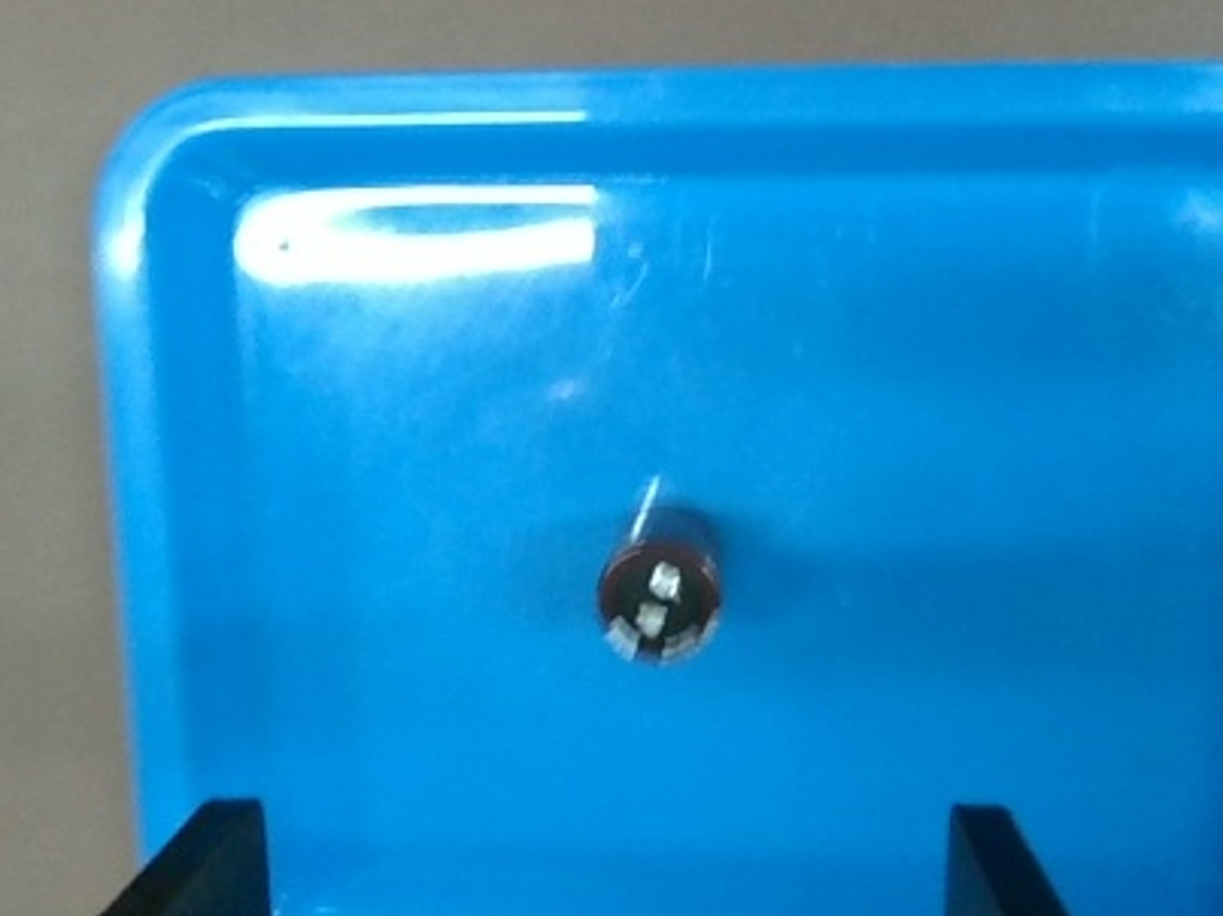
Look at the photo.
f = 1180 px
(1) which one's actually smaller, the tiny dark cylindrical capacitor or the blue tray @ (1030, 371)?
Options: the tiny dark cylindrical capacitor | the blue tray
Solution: the tiny dark cylindrical capacitor
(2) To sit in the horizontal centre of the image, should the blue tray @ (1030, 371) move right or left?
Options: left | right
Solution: left
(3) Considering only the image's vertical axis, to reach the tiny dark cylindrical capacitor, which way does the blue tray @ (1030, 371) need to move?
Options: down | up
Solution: down
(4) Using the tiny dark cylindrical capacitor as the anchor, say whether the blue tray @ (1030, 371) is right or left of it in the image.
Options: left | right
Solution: right
